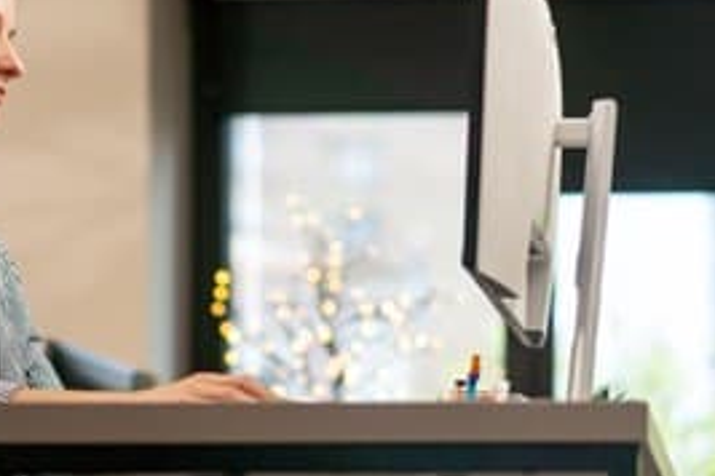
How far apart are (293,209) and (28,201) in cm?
84

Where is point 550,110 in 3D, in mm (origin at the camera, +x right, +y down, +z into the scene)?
(191, -126, 2740)

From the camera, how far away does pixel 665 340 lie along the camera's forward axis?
273 inches

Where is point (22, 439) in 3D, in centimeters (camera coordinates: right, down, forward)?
(-26, 15, 208)

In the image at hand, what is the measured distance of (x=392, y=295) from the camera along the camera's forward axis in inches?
273

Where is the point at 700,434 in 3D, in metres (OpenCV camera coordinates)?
(0.86, 0.49, 6.90)

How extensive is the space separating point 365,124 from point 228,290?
0.56m

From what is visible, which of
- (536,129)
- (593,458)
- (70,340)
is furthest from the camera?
(70,340)

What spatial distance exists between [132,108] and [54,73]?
0.21m

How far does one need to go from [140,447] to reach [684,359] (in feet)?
16.3

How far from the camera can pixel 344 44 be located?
705cm

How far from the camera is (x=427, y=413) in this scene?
2.03m

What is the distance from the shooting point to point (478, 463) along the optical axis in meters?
2.04

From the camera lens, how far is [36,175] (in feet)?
21.3

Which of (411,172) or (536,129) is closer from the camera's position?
(536,129)

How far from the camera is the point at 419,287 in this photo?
6.94m

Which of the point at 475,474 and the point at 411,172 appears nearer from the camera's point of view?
the point at 475,474

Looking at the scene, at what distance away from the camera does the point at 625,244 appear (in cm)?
702

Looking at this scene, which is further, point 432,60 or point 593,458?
point 432,60

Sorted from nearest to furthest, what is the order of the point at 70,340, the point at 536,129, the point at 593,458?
the point at 593,458 < the point at 536,129 < the point at 70,340

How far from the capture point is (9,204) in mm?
6473

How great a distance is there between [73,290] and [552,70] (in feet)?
12.4

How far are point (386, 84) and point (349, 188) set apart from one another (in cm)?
28
